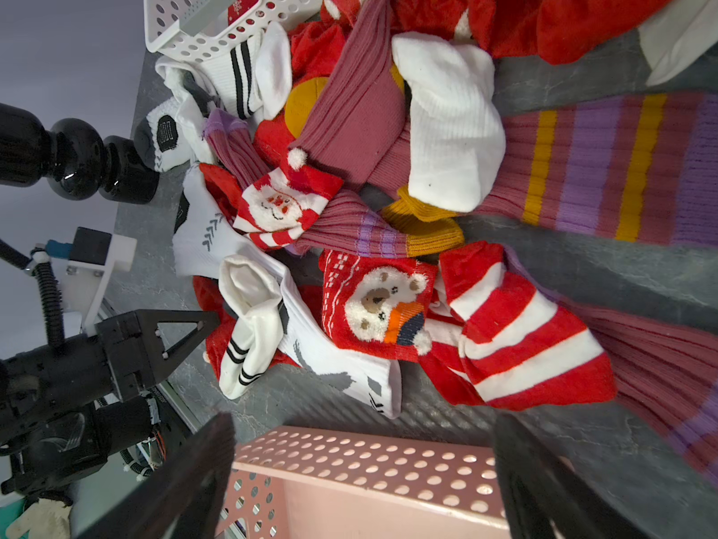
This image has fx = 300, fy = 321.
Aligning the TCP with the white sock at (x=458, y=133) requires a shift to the right.
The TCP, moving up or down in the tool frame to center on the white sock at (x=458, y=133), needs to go 69 millimetres up.
